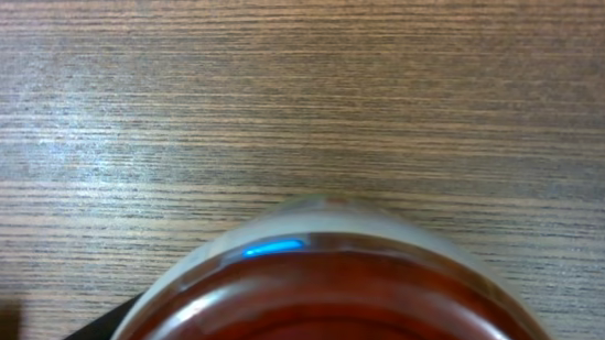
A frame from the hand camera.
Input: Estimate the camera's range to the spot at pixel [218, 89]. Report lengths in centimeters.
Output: 12.6
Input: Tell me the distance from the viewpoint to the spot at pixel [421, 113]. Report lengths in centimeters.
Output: 12.2
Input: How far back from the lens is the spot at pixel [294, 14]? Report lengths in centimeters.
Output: 12.5
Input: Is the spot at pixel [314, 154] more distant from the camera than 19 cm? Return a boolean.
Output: False
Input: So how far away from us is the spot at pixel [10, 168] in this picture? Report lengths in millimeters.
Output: 130
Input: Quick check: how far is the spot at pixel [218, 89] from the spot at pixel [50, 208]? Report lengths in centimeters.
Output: 7.5
